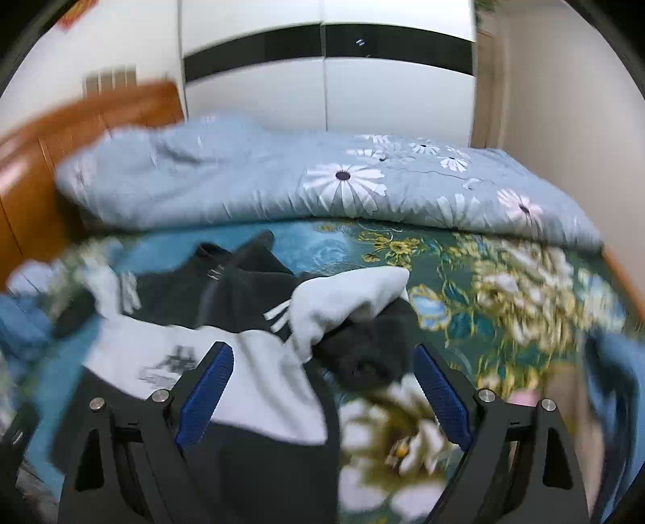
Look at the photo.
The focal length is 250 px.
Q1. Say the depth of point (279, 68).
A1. 1170 millimeters, roughly.

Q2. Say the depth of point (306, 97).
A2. 1310 millimeters, roughly.

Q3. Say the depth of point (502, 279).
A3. 363 millimeters, roughly.

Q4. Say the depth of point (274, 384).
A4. 241 millimeters, roughly.

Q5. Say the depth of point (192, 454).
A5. 179 millimeters, roughly.

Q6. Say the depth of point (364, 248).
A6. 452 millimeters, roughly.

